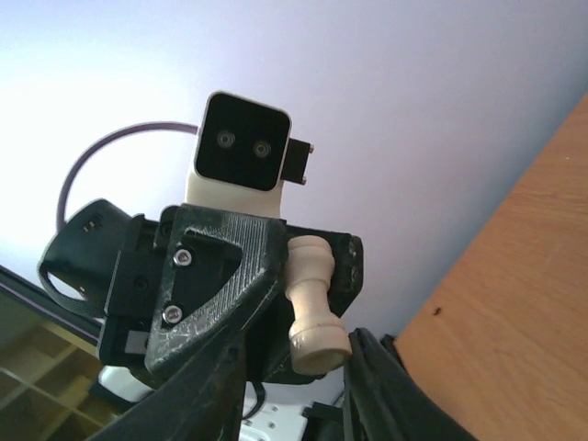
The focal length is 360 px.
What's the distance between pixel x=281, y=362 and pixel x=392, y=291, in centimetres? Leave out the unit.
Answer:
57.3
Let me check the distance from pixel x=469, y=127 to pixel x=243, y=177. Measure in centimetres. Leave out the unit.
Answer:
55.6
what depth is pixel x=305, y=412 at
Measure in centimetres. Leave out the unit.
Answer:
37.8
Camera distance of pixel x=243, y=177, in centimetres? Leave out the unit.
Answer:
17.9
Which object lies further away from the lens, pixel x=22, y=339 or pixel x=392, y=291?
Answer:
pixel x=22, y=339
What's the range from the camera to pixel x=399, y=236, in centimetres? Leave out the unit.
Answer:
64.6
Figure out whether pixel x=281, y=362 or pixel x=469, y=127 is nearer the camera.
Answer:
pixel x=281, y=362
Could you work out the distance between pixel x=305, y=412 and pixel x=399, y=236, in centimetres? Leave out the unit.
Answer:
36.5
